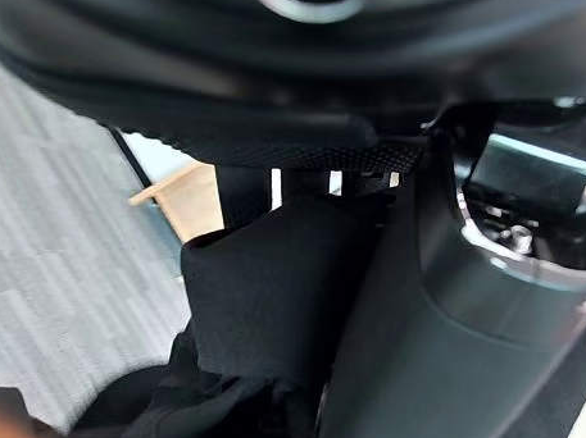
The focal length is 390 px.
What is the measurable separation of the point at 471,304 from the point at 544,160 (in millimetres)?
28

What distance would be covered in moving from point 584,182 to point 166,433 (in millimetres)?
117

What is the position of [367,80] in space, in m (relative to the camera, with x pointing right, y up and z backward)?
(0.011, 0.020, -0.056)

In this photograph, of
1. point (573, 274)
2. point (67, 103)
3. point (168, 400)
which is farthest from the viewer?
point (168, 400)

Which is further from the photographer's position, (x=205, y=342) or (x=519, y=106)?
(x=205, y=342)

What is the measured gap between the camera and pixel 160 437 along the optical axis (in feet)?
0.361

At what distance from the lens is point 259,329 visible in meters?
0.089

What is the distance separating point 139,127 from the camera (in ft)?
0.241

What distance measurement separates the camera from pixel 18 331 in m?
1.089

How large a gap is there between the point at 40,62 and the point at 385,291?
0.222 ft

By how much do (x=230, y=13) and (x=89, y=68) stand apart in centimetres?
2.6

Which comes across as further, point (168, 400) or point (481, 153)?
point (168, 400)

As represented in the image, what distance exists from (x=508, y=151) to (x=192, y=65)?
5.2 cm

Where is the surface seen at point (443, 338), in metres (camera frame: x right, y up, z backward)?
(0.026, -0.021, -0.063)

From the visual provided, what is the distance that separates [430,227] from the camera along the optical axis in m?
0.064

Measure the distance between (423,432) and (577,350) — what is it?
0.145 feet

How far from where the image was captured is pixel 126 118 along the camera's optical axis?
0.072m

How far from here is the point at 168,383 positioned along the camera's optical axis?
0.121 metres

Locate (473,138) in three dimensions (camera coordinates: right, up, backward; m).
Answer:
(0.032, 0.014, -0.067)

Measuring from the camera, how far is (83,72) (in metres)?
0.067

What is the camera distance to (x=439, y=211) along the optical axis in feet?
0.209

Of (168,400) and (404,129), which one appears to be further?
(168,400)

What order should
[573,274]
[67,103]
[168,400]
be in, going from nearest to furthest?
[573,274] < [67,103] < [168,400]
